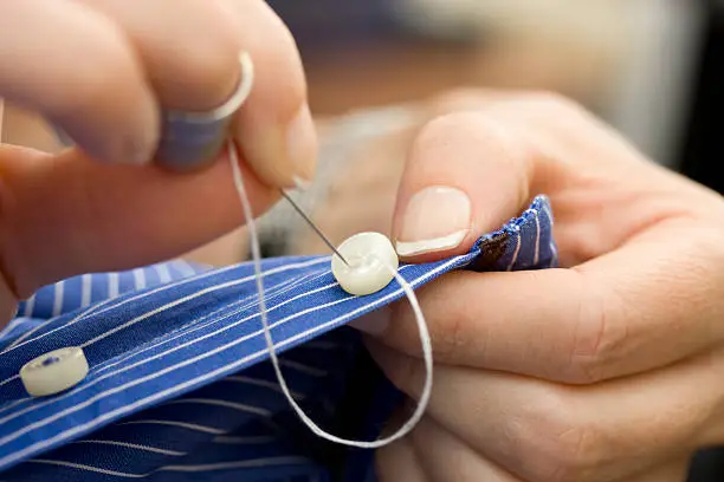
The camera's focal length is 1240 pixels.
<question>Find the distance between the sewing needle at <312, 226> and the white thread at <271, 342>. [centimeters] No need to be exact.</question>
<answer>2 centimeters</answer>
